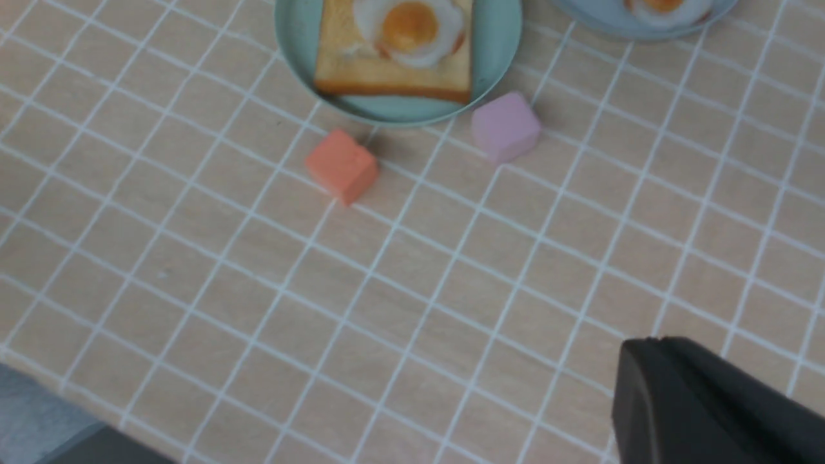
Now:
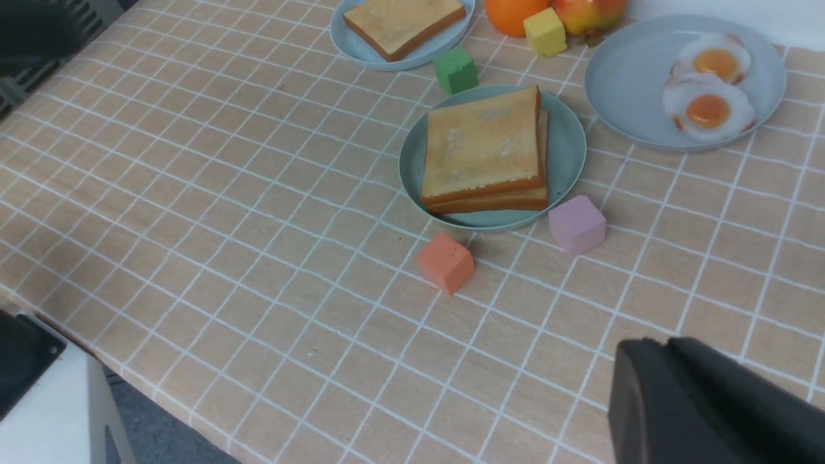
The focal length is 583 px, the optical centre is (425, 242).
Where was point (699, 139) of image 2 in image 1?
[649, 25]
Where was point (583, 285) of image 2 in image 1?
[506, 202]
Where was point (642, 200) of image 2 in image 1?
[579, 98]
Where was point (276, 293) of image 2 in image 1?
[108, 189]
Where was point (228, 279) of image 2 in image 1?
[34, 164]
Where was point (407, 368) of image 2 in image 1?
[293, 298]
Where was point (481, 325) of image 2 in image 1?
[385, 246]
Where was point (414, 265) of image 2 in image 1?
[300, 164]
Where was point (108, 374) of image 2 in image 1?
out of view
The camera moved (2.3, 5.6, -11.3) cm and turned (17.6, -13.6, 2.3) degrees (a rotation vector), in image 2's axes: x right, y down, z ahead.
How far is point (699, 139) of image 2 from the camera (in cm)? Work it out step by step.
Match in image 1: (649, 25)
Lens distortion: small
With the camera's turn undone = (649, 25) rotated by (-17.6, 13.6, -2.3) degrees = (798, 188)
Disparity in x = 798 - 699 = 99 px
Pixels from centre = 798 - 425 = 373 px
Depth = (focal length · move right - pixels from centre · move ahead) / disparity = (583 · 2.3 - 373 · (-11.3)) / 99 = (1340.9 - (-4214.9)) / 99 = 5555.8 / 99 = 56.1 cm
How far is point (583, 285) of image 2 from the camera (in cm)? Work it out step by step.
Match in image 1: (506, 202)
Lens distortion: small
With the camera's turn undone = (506, 202) rotated by (-17.6, 13.6, -2.3) degrees = (662, 381)
Disparity in y = 381 - 285 = 96 px
Pixels from centre = 381 - 242 = 139 px
Depth = (focal length · move down - pixels from centre · move ahead) / disparity = (583 · 5.6 - 139 · (-11.3)) / 96 = (3264.8 - (-1570.7)) / 96 = 4835.5 / 96 = 50.4 cm
